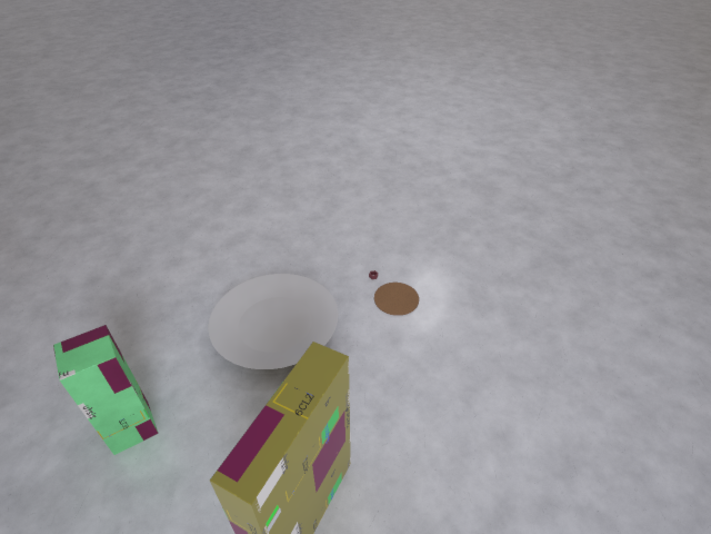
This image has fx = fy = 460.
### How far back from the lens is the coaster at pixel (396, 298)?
Around 1006 millimetres.

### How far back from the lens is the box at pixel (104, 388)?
Around 655 millimetres.

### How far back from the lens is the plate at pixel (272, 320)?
Around 957 millimetres.

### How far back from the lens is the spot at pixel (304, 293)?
Around 1009 millimetres.

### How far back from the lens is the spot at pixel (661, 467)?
Around 726 millimetres.

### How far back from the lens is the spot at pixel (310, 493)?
Around 580 millimetres.

